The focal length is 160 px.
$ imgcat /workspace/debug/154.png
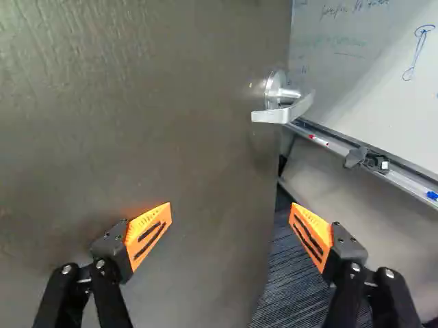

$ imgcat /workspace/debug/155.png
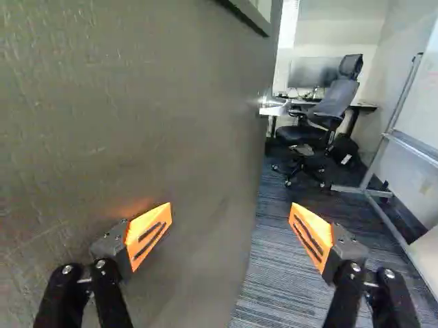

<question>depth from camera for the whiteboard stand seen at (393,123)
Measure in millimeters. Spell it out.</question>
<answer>one thousand two hundred fifty millimetres</answer>
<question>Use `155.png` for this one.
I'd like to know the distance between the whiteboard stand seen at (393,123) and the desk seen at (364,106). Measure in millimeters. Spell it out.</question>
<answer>nine hundred fourteen millimetres</answer>
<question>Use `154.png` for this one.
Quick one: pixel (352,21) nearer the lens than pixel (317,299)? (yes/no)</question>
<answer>yes</answer>
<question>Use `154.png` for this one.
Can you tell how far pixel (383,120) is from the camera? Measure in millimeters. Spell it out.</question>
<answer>five hundred eighty-eight millimetres</answer>
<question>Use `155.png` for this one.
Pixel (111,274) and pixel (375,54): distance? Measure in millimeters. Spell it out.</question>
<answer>three thousand two hundred eighty millimetres</answer>
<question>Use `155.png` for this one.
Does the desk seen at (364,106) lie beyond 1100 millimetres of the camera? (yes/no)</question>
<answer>yes</answer>
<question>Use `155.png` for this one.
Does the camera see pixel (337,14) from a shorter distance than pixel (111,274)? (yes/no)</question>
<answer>no</answer>
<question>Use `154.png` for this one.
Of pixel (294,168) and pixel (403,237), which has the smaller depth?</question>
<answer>pixel (403,237)</answer>
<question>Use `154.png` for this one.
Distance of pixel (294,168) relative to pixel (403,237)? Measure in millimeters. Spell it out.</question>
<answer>seven hundred eighty-six millimetres</answer>
